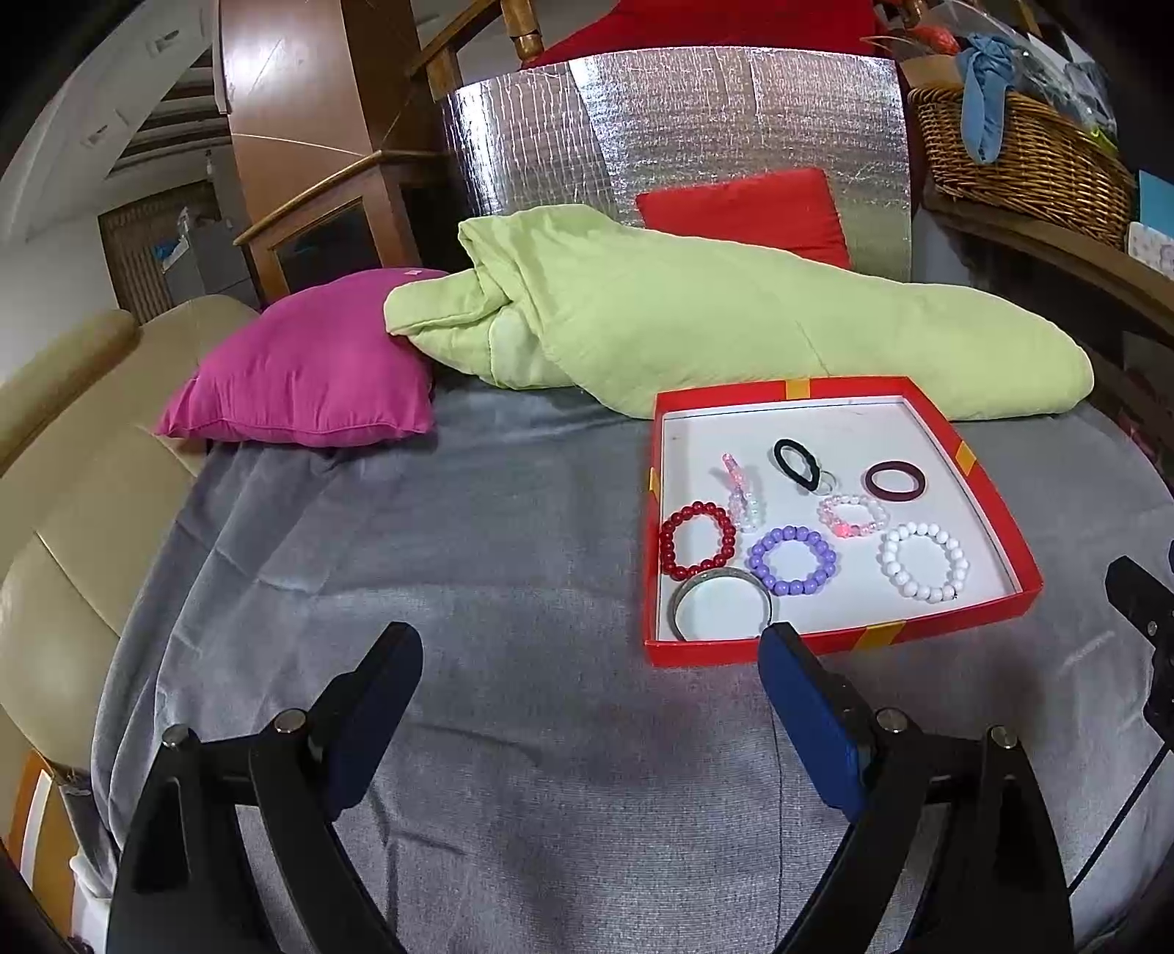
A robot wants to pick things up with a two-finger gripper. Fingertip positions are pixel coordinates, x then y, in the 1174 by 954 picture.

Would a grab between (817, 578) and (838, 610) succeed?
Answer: No

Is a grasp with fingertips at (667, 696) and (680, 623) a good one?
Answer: Yes

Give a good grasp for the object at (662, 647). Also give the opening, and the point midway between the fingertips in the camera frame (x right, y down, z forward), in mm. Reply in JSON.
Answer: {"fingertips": [[635, 547], [674, 543]], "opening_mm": 28, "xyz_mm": [47, 29, 309]}

